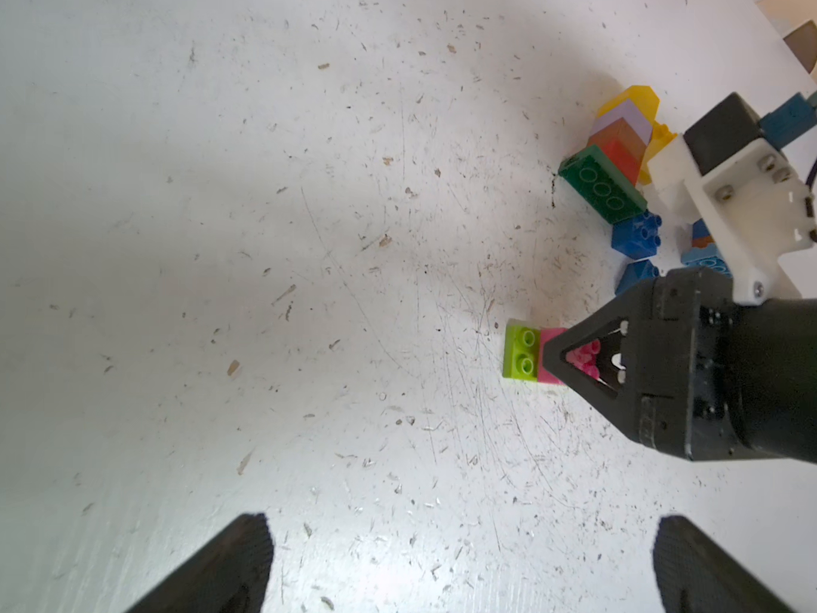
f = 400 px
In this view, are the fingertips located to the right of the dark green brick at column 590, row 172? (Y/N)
N

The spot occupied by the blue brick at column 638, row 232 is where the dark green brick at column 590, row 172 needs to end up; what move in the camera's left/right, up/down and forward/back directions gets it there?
4.1 cm to the right, then 3.8 cm down, then 1.5 cm forward

